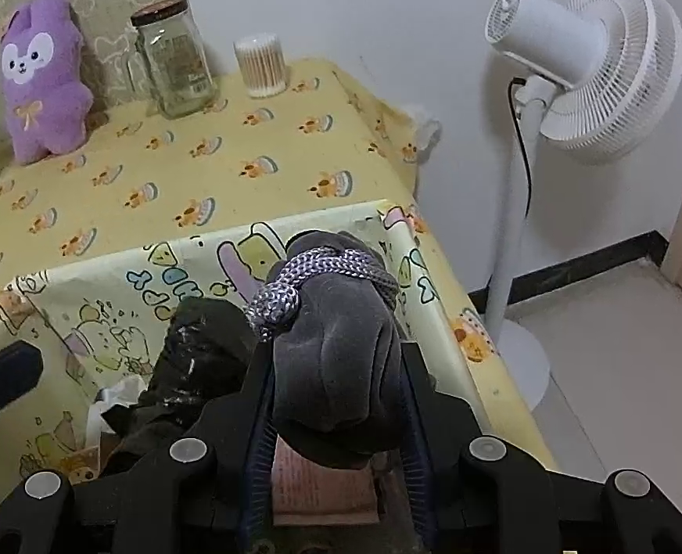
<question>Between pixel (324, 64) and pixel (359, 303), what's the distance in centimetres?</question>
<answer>58.5</answer>
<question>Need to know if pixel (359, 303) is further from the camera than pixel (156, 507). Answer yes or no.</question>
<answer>Yes.</answer>
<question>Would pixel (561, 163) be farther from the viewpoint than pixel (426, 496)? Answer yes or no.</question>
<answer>Yes.</answer>
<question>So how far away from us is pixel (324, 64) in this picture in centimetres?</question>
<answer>61.3</answer>
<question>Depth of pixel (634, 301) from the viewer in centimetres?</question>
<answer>114.3</answer>
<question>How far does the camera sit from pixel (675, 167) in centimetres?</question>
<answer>98.6</answer>
